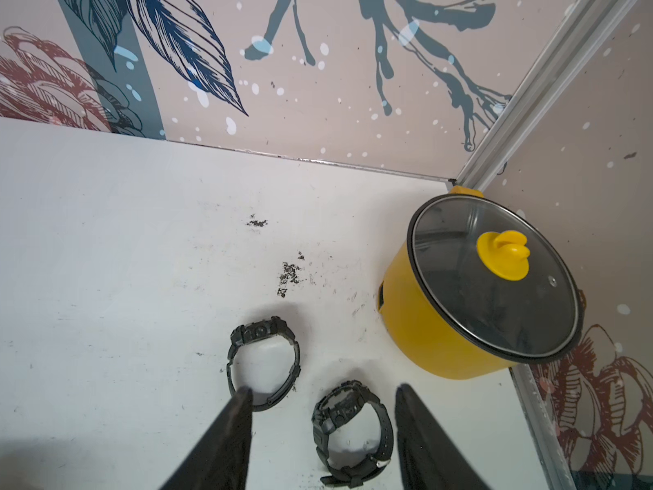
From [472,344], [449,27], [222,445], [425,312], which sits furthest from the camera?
[449,27]

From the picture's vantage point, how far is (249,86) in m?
0.428

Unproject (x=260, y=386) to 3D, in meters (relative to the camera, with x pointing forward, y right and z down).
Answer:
(0.286, -0.068, 0.137)

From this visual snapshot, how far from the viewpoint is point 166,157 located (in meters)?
0.432

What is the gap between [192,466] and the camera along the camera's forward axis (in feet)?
0.205

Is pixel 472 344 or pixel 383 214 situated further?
pixel 383 214

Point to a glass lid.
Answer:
(481, 291)

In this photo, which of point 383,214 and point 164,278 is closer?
point 164,278

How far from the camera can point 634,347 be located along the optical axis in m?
0.276

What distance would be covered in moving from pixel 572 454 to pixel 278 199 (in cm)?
48.6

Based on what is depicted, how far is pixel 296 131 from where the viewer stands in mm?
482

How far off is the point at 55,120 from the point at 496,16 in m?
0.689

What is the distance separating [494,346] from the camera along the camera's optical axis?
0.733 ft

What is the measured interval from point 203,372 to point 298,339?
4.04 inches

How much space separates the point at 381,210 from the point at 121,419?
1.314 feet

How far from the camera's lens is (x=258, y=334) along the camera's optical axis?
267 mm

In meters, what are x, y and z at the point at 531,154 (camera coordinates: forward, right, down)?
(0.424, 0.317, -0.130)

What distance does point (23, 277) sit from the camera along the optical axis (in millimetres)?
299
